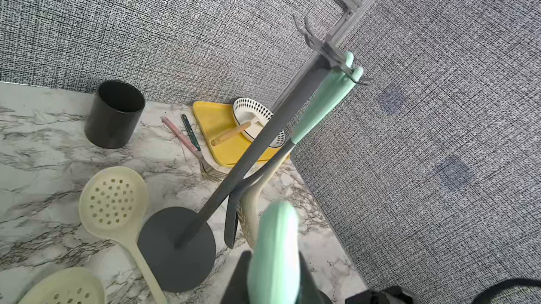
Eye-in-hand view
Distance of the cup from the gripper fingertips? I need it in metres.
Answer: 0.45
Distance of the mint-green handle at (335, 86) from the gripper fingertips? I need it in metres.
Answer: 0.19
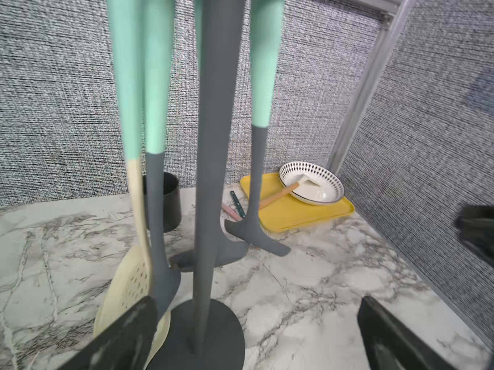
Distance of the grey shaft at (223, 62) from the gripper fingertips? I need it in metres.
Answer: 0.11
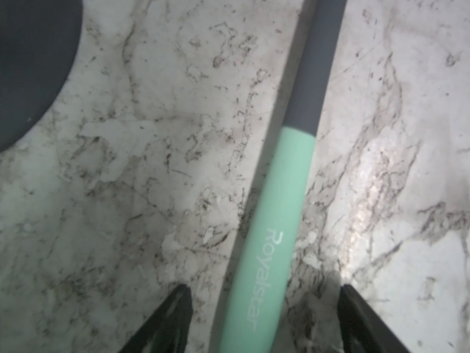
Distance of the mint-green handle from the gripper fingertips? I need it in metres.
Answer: 0.02
